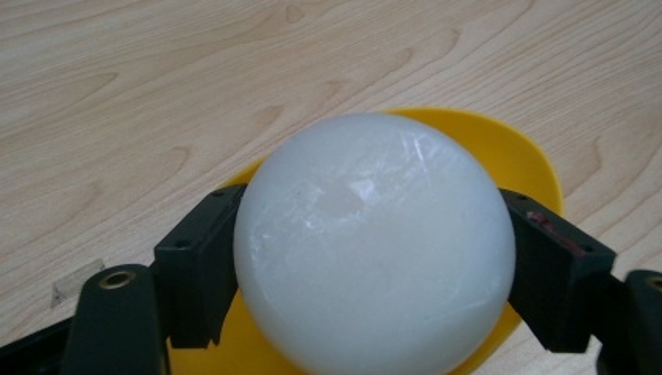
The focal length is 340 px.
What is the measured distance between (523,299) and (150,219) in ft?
0.470

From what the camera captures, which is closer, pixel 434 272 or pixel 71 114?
pixel 434 272

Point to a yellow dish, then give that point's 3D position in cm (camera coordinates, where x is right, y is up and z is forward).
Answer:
(506, 153), at (5.8, 1.1, 10.9)

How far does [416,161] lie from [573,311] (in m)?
0.043

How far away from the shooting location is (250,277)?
0.070 meters

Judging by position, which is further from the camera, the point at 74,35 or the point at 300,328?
the point at 74,35

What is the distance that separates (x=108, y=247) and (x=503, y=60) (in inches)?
8.78

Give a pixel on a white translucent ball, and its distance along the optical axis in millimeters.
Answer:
[373,249], 68 millimeters

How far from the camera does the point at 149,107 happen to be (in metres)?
0.172

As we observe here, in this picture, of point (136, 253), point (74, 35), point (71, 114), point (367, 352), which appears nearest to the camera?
point (367, 352)

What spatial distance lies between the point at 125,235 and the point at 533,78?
22.2 cm

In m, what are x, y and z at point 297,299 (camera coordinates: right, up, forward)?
(-0.006, -0.022, 0.066)

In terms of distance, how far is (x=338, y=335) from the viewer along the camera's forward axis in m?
0.064

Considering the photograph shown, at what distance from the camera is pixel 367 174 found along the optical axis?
0.241 ft

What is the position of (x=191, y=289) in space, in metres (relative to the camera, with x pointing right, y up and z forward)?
(-0.027, -0.020, 0.067)

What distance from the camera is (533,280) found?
7.5 cm

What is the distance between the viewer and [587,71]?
0.627 ft

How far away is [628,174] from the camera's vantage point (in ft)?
0.539

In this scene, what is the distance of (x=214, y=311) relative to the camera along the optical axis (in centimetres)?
7.3
